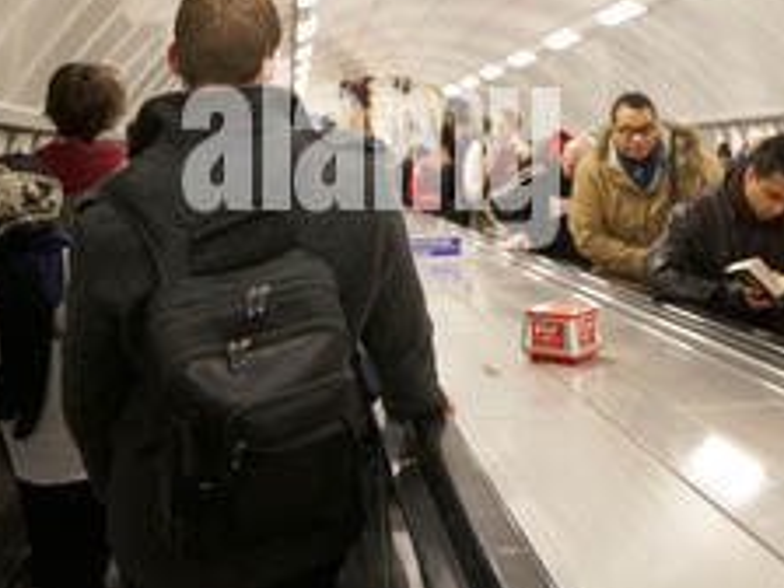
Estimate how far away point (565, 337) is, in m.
3.967
